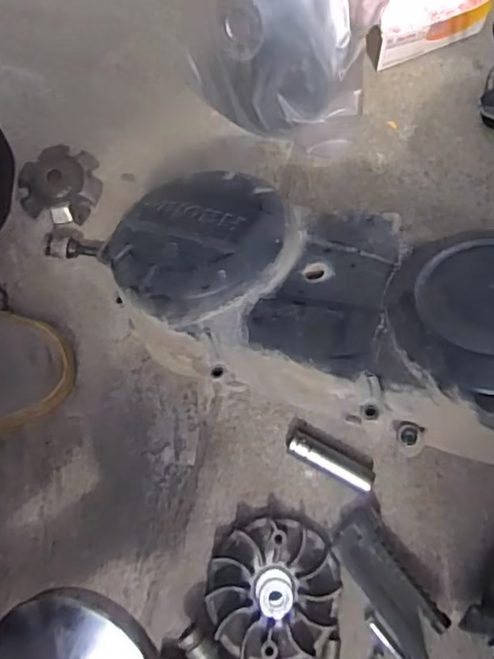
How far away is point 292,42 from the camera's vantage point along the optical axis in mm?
285

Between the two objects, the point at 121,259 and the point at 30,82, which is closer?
the point at 121,259

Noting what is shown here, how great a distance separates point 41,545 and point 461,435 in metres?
0.37

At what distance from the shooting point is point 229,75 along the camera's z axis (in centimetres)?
31.5

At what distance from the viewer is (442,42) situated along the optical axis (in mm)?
626

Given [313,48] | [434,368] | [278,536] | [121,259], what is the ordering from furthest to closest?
[278,536], [121,259], [434,368], [313,48]

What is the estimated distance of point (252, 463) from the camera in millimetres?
584

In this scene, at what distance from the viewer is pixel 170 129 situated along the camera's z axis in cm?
64.2

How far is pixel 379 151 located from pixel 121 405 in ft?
1.14

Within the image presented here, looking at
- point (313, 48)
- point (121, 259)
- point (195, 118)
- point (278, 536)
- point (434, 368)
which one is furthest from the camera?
point (195, 118)

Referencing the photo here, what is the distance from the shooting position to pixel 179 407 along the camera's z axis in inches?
23.42

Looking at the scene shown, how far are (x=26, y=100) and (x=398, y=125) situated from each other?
0.38 meters

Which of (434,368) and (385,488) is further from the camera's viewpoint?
(385,488)

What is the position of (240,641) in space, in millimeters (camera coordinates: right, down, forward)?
(-3, 240, 539)

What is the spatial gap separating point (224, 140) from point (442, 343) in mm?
346

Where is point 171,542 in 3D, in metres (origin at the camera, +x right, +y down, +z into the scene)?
(-0.062, 0.177, 0.576)

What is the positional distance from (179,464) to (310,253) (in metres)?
0.23

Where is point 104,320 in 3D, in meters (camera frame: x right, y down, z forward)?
(-0.131, -0.011, 0.610)

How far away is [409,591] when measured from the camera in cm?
53.5

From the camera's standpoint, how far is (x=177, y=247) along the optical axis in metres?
0.47

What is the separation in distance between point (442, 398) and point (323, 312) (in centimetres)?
9.8

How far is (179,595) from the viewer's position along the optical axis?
56.3 centimetres

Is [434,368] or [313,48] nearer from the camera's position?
[313,48]
